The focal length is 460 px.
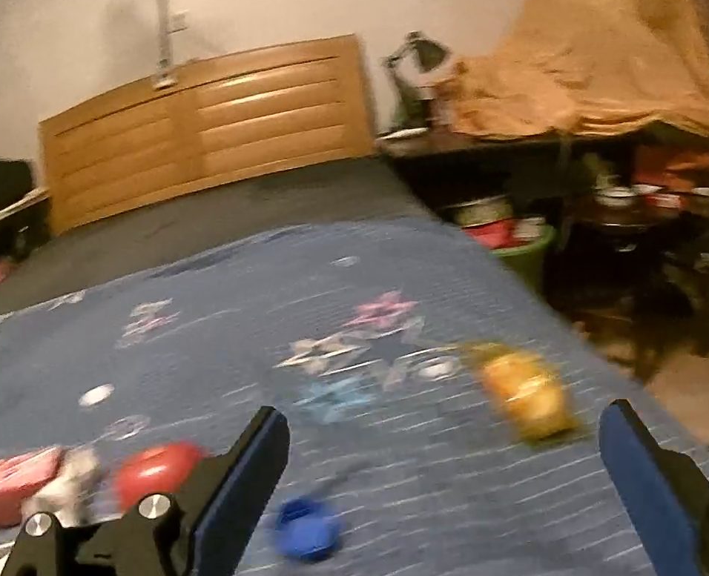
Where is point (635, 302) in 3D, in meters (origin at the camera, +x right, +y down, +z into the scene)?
(0.831, 0.041, 1.171)

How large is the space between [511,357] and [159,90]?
1835 mm

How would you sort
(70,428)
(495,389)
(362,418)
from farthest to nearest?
(70,428)
(362,418)
(495,389)

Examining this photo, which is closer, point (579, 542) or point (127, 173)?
point (579, 542)

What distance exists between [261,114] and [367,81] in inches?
17.67

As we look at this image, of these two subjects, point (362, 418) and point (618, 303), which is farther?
point (618, 303)

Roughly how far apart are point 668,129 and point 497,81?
62.0 centimetres

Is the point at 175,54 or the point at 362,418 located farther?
the point at 175,54

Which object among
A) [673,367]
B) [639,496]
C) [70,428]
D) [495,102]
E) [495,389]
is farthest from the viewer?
[495,102]

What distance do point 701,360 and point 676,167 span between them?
0.58m

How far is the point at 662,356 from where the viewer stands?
1.05 metres

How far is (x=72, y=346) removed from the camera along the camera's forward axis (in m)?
0.63

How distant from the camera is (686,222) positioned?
888 millimetres

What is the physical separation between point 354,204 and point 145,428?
80.8 cm

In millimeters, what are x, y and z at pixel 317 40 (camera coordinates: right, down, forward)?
(-187, -983, 1635)

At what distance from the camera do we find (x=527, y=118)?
1246 mm

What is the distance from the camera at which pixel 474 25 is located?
1.67 m

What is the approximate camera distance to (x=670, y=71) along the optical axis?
100.1cm

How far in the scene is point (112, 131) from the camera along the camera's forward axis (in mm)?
1654

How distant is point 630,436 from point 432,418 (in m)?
0.24

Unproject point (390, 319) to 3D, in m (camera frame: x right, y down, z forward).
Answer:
(0.038, 0.033, 0.485)

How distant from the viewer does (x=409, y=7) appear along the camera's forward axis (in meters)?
1.63

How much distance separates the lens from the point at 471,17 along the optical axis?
1.65 meters
